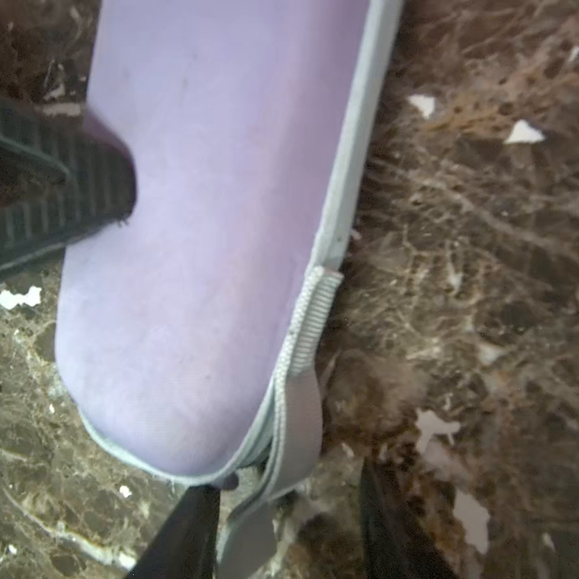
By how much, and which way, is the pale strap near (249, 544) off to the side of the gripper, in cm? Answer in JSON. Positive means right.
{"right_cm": -1.1}
